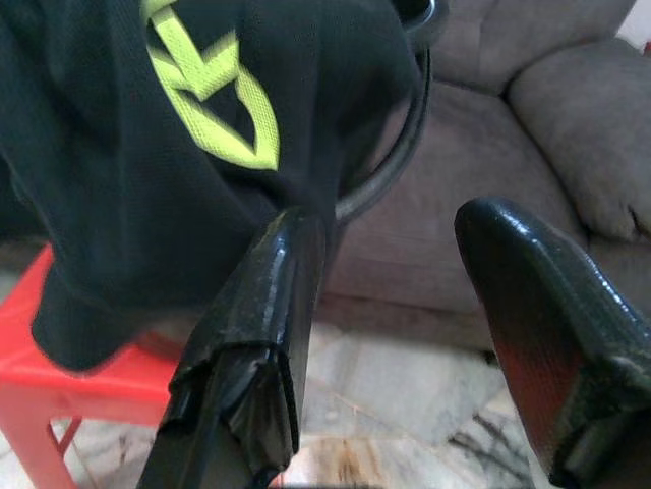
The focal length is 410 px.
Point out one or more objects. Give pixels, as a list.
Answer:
- garment (131, 173)

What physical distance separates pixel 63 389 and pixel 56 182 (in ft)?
1.076

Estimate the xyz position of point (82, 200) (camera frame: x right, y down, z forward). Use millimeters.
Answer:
(-54, -9, 93)

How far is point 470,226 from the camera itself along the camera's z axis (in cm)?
9.5

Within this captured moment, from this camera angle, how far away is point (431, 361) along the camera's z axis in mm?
927

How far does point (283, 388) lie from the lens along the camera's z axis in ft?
0.198

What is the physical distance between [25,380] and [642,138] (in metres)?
0.850

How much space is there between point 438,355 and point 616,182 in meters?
0.513

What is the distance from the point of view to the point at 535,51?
3.011 ft

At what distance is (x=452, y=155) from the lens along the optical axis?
0.720 meters

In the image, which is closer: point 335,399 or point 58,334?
point 58,334

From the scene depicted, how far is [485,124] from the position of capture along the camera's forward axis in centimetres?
83.0

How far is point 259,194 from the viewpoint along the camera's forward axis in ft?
0.335

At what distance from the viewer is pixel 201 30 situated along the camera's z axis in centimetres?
9.7

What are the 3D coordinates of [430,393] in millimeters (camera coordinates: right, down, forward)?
(228, 329, 875)

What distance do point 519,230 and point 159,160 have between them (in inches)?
2.99

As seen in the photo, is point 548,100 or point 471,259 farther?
point 548,100
